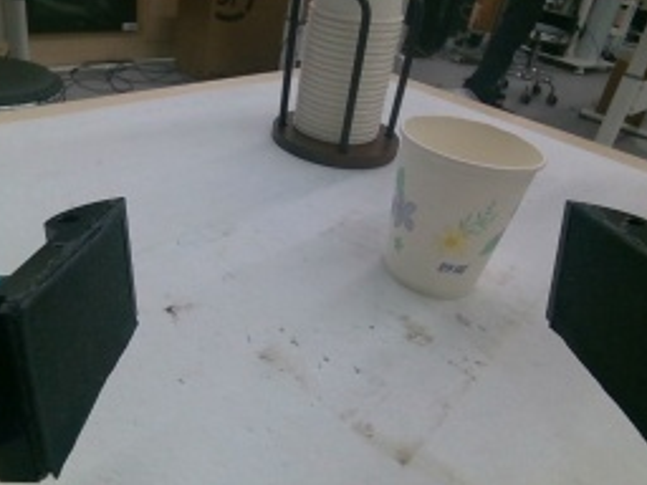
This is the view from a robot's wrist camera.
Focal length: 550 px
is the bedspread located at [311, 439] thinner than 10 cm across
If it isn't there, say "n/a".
n/a
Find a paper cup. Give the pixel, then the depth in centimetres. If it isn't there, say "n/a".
[456, 223], 26.5 cm
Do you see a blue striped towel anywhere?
No
